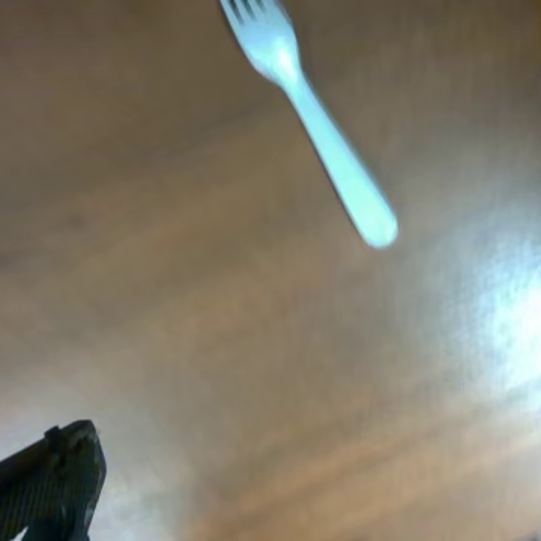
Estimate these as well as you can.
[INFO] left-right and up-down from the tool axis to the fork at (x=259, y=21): 3.9 centimeters left, 8.3 centimeters up
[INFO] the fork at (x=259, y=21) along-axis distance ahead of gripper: 19.1 centimeters
